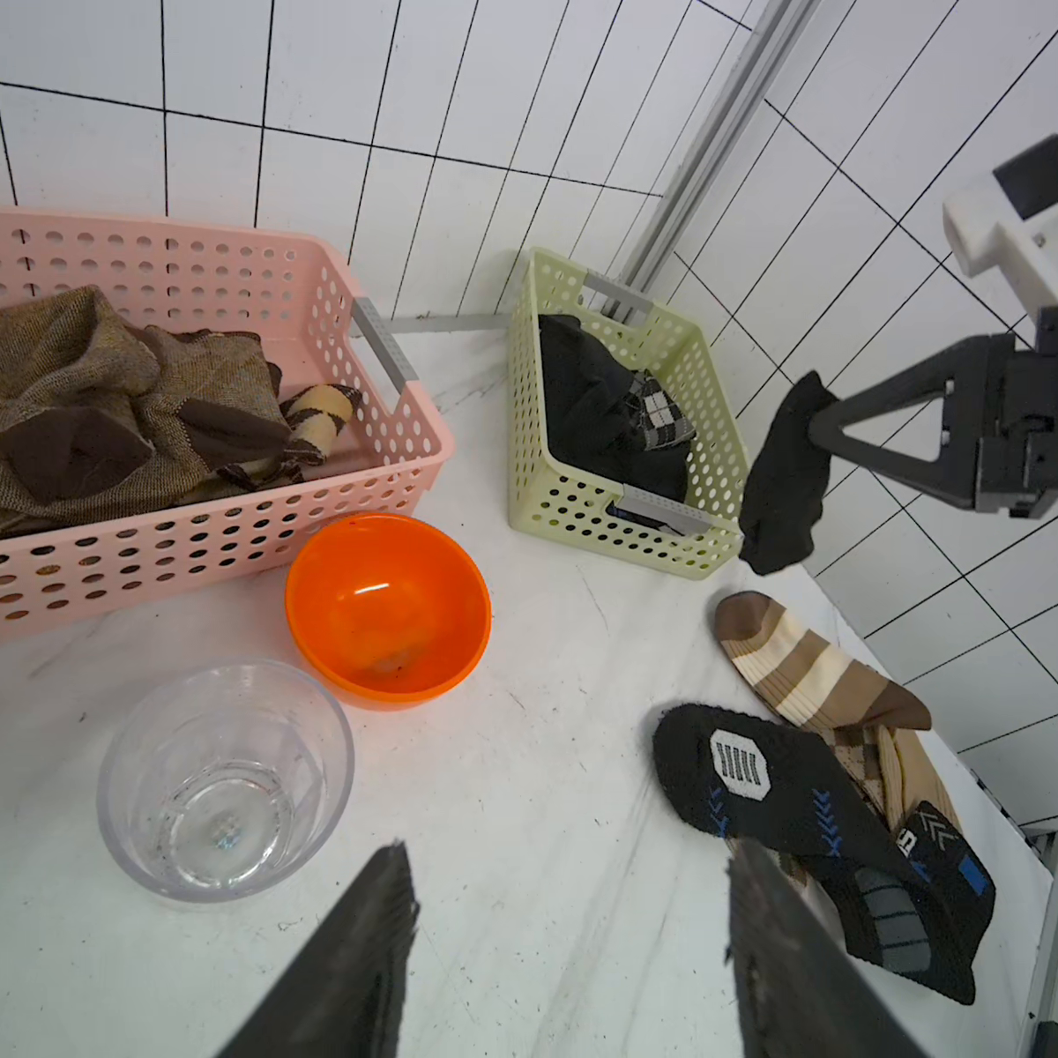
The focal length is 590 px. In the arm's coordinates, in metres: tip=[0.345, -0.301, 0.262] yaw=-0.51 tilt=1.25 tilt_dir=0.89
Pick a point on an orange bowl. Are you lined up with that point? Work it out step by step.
Orange bowl: at (388, 597)
Spot straight below the gripper: (302, 1016)
Gap right in the image ~ -0.003 m
Gap up in the image ~ 0.192 m
Image right, in the arm's axes = (cos(yaw), sin(yaw)) = (cos(-0.51), sin(-0.51)) = (0.873, -0.488)
Image up, in the arm's axes = (-sin(yaw), cos(yaw)) = (0.488, 0.873)
Move = gap right * image right + gap up * image up = -0.003 * (0.873, -0.488) + 0.192 * (0.488, 0.873) = (0.091, 0.169) m
Target = tip + move = (0.345, -0.301) + (0.091, 0.169) = (0.436, -0.132) m
Length of the move = sqrt(0.091**2 + 0.169**2) = 0.192 m
Lined up (within 0.02 m)? 0.192 >= 0.02, so no
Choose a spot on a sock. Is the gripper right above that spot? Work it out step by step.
Sock: at (752, 777)
Spot straight below the gripper: (302, 1016)
Gap right in the image ~ 0.273 m
Gap up in the image ~ 0.138 m
Image right, in the arm's axes = (cos(yaw), sin(yaw)) = (cos(-0.51), sin(-0.51)) = (0.873, -0.488)
Image up, in the arm's axes = (-sin(yaw), cos(yaw)) = (0.488, 0.873)
Move = gap right * image right + gap up * image up = 0.273 * (0.873, -0.488) + 0.138 * (0.488, 0.873) = (0.306, -0.013) m
Target = tip + move = (0.345, -0.301) + (0.306, -0.013) = (0.651, -0.314) m
Length of the move = sqrt(0.306**2 + (-0.013)**2) = 0.306 m
Lined up (within 0.02 m)? 0.306 >= 0.02, so no
